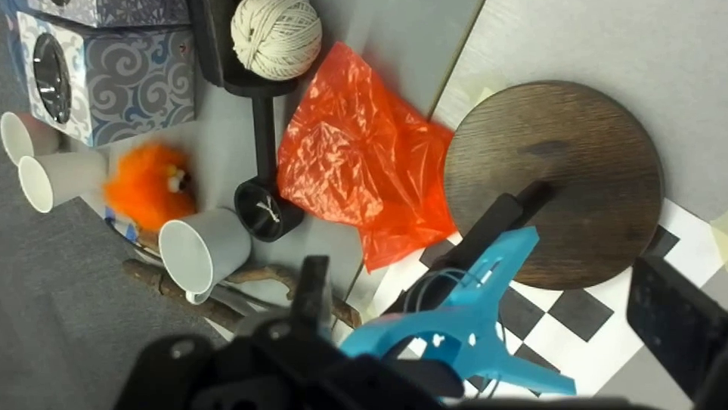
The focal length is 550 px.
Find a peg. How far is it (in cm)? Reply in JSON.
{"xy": [484, 327], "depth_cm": 23.5}
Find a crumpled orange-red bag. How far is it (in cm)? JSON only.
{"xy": [367, 157], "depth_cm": 51.5}
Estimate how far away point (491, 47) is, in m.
0.449
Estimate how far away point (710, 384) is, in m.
0.090
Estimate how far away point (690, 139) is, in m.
0.389
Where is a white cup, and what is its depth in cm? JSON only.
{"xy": [205, 251], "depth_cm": 63.4}
